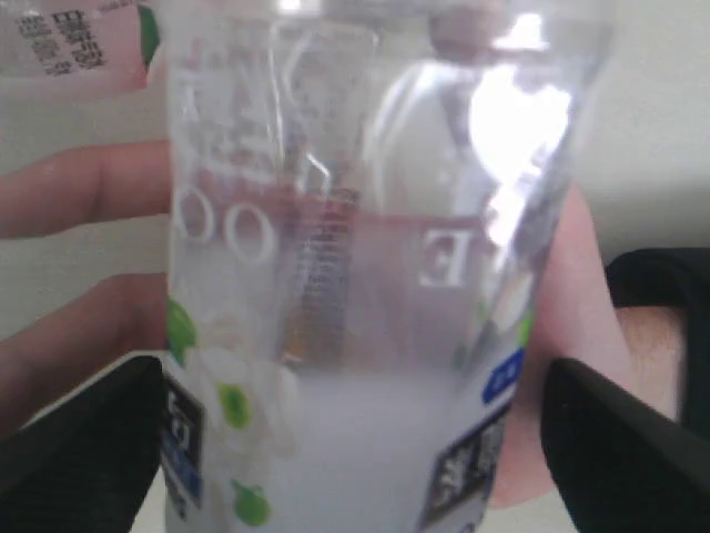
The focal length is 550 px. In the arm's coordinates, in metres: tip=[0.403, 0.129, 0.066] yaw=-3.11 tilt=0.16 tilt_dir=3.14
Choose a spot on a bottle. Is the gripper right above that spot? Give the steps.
Bottle: at (68, 50)
Where the gripper would land: (313, 253)
Offset right in the picture ≈ -0.056 m
Offset up in the picture ≈ 0.067 m
Picture right, in the arm's axes = (cos(yaw), sin(yaw)) = (cos(-3.11), sin(-3.11)) = (-1.000, -0.032)
Picture up, in the arm's axes = (-sin(yaw), cos(yaw)) = (0.032, -1.000)
Move = offset right × picture right + offset up × picture up = -0.056 × (-1.000, -0.032) + 0.067 × (0.032, -1.000) = (0.058, -0.065) m
Target = tip + move = (0.403, 0.129) + (0.058, -0.065) = (0.461, 0.064) m
Distance to move = √(0.058² + (-0.065)²) = 0.087 m
Lined up (within 0.02 m)? 0.087 ≥ 0.02, so no
